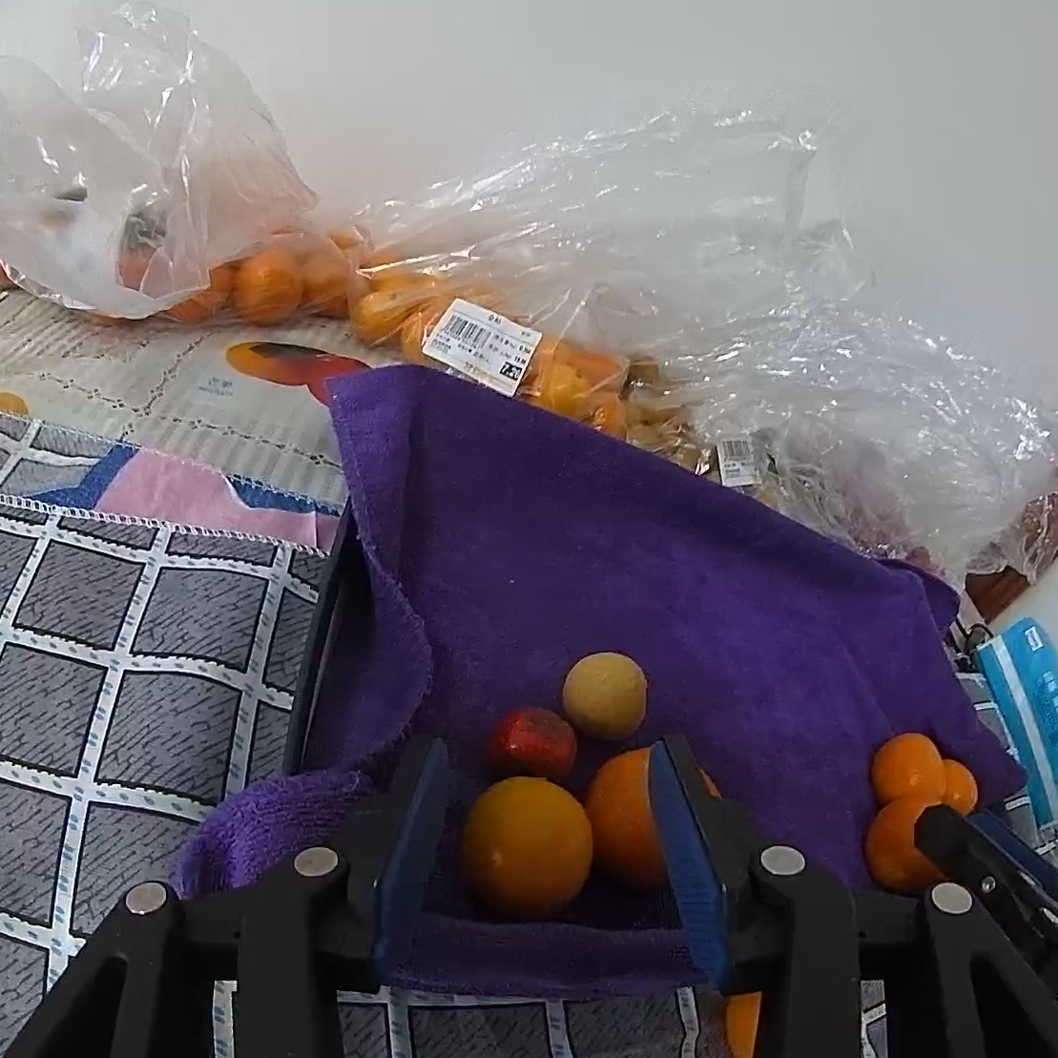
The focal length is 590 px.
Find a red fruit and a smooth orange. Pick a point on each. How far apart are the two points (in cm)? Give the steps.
Red fruit: pixel (534, 740), depth ≈ 14.9 cm
Smooth orange: pixel (529, 848), depth ≈ 12.1 cm
Gap across the image ≈ 1.8 cm
Depth gap = 14.9 - 12.1 = 2.8 cm
Distance = √(gap across the image² + depth gap²) = √(1.8² + 2.8²) = 3.3 cm
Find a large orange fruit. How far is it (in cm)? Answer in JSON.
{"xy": [269, 280], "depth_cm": 24.3}
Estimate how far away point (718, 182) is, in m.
0.245
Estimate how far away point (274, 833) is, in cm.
9.2
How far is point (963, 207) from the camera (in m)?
0.289
